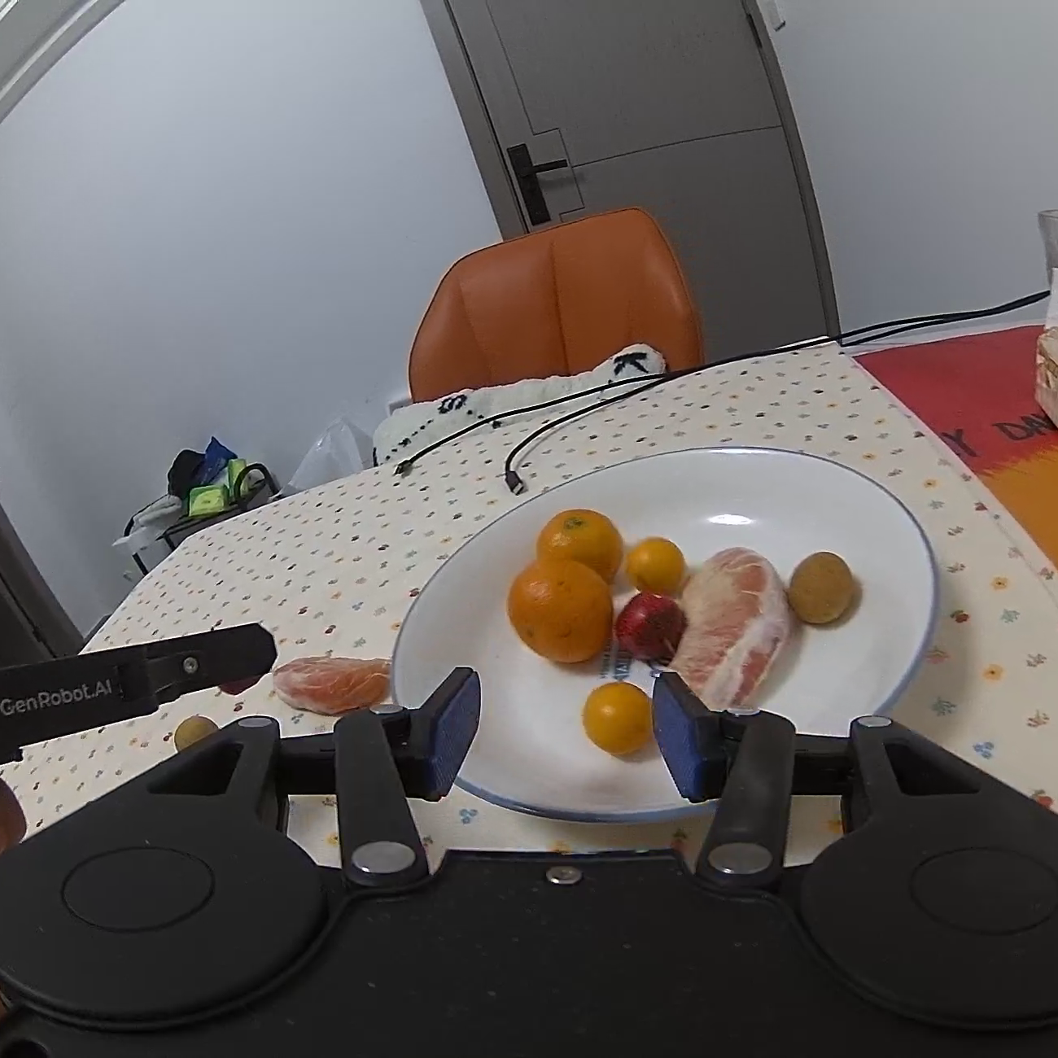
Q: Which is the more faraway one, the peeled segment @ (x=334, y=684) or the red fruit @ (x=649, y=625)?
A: the peeled segment
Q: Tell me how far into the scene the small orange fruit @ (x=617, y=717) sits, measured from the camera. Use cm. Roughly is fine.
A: 19 centimetres
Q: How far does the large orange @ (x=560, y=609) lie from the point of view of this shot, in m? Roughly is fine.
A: 0.23 metres
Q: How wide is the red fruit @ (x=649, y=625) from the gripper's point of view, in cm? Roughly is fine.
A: 3 centimetres
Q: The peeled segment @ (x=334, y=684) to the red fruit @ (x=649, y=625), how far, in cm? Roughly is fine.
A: 15 centimetres
